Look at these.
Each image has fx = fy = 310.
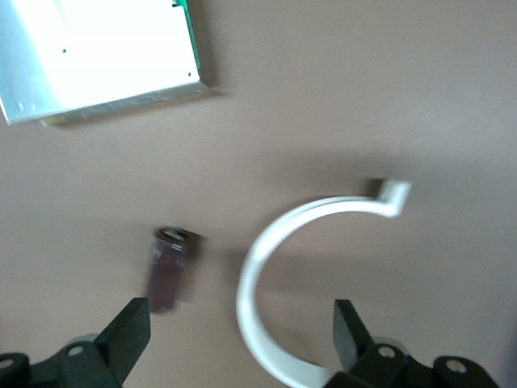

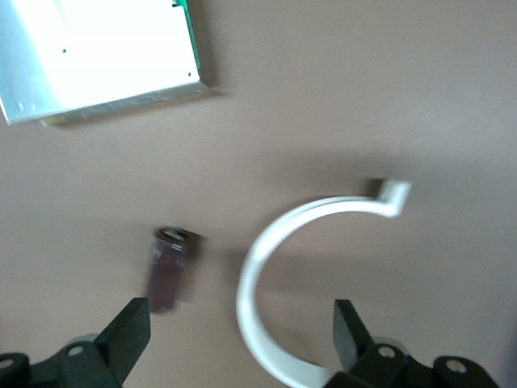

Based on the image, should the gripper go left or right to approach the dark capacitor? left
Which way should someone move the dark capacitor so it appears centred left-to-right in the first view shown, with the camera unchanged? right
